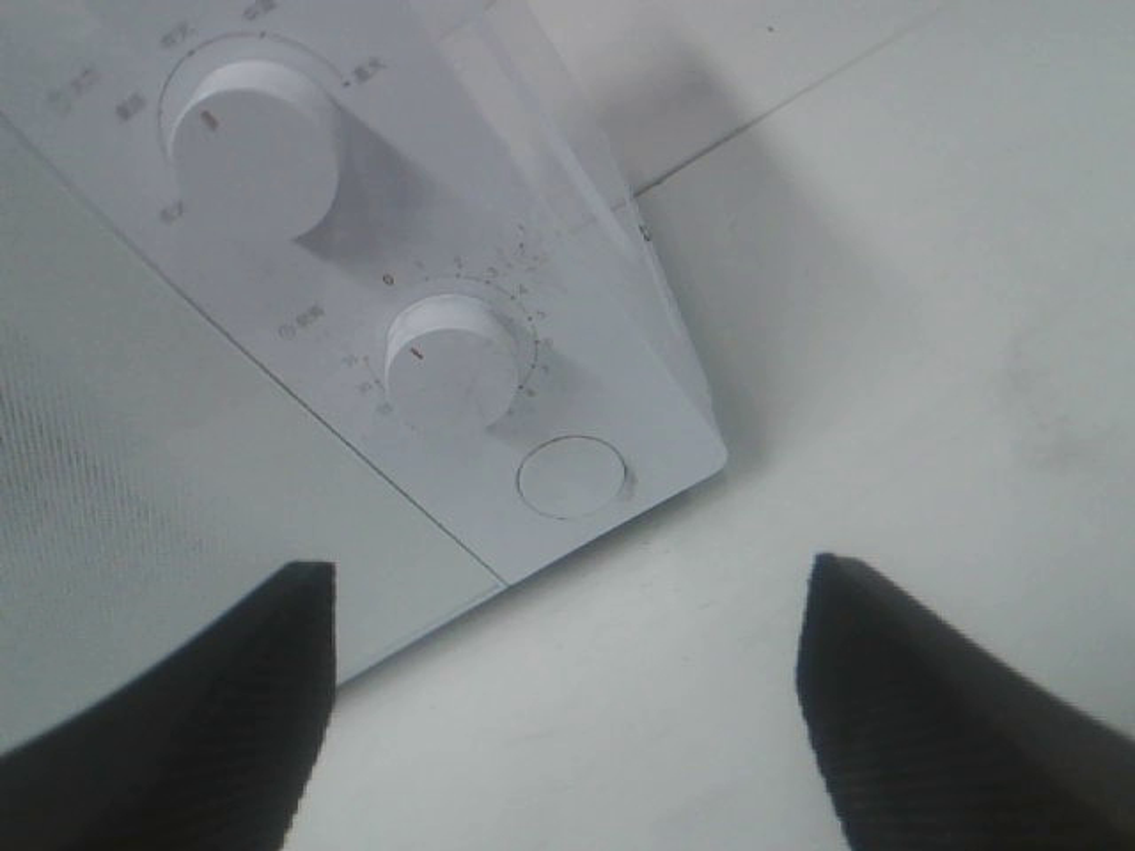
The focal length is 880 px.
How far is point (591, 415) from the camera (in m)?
0.27
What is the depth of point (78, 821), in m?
0.06
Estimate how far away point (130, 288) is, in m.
0.23
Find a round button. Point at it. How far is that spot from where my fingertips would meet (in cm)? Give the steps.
Where the fingertips would meet: at (569, 621), depth ~ 12.0 cm
Round button: at (571, 476), depth ~ 28.5 cm
Ahead = object depth - fingertip depth = 28.5 - 12.0 = 16.5 cm
Right of the fingertips ~ 0.1 cm
Down from the fingertips ~ -0.4 cm
Total distance = sqrt(ahead**2 + right**2 + down**2) = sqrt(16.5**2 + 0.1**2 + (-0.4)**2) = 16.5 cm
